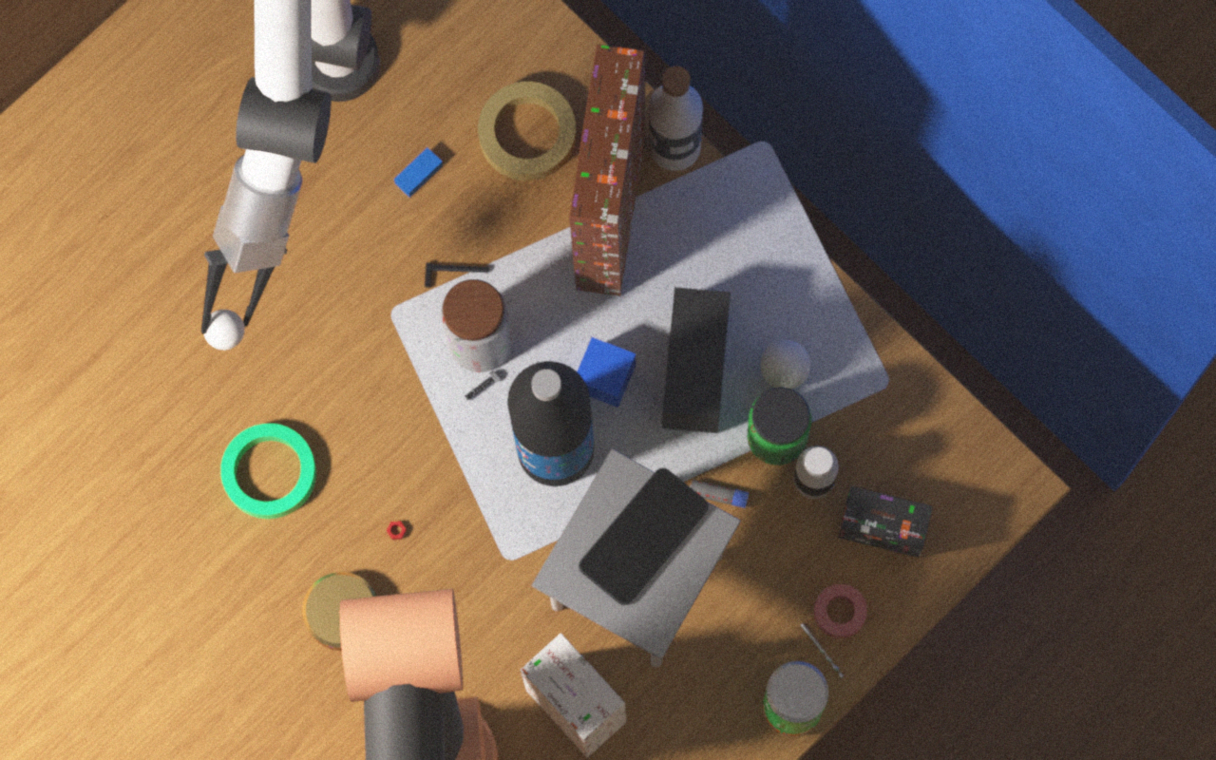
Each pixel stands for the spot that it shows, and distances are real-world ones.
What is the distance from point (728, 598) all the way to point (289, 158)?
76.4 centimetres

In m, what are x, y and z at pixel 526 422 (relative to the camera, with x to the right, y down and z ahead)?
(-0.086, 0.045, 3.141)

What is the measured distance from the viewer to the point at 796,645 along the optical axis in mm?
3332

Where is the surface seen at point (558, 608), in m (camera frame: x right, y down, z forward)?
(-0.056, 0.255, 3.328)

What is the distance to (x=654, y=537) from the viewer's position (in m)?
3.18

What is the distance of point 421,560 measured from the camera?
336.1cm

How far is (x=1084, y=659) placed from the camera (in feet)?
13.16

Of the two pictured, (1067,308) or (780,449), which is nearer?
(780,449)

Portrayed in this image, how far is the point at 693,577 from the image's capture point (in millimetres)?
3177

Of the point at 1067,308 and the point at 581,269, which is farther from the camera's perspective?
the point at 1067,308

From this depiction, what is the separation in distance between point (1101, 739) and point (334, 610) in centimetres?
119.6

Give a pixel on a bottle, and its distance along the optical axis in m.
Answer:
(815, 472), 3.281 m

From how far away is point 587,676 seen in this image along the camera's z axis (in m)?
3.16

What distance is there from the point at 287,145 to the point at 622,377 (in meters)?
0.60

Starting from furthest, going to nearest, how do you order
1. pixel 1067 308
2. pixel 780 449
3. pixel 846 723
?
pixel 846 723
pixel 1067 308
pixel 780 449

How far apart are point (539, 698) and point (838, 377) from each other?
51.0 cm

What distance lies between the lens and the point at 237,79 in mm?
3503

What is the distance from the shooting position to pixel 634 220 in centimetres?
345.3
